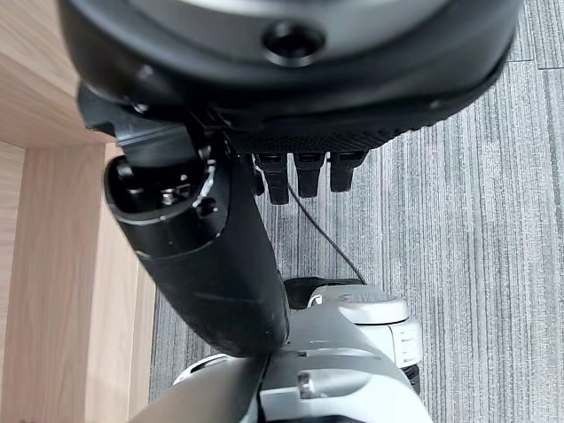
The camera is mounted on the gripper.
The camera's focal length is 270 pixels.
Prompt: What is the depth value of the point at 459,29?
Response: 0.043 meters

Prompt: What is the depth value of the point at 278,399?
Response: 0.092 meters

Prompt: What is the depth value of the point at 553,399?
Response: 0.450 meters

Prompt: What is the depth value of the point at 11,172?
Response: 0.606 meters

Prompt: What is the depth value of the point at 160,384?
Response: 0.579 meters

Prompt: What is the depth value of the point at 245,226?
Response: 0.066 meters

